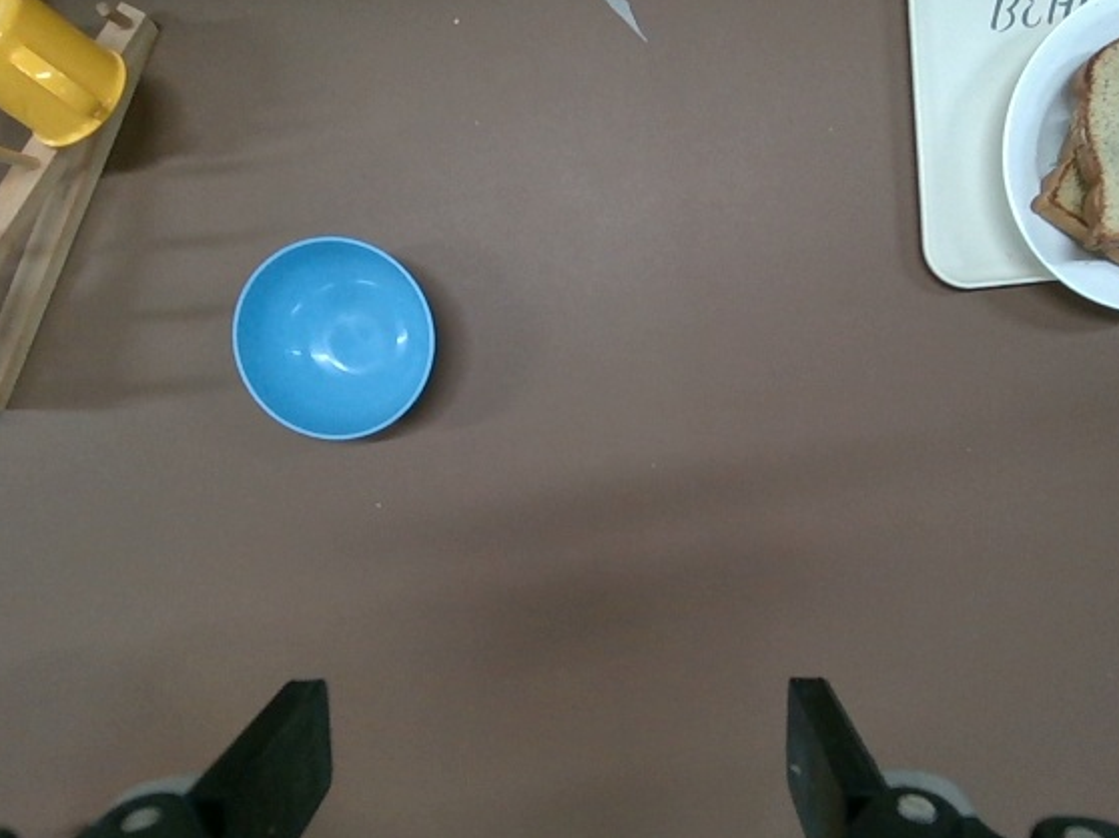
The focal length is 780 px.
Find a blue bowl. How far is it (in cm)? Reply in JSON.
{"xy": [333, 323], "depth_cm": 54.8}
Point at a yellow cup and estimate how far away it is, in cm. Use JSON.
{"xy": [31, 63], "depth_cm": 45.1}
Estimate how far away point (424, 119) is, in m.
0.55
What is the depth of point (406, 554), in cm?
57.6
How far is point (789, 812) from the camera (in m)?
0.59
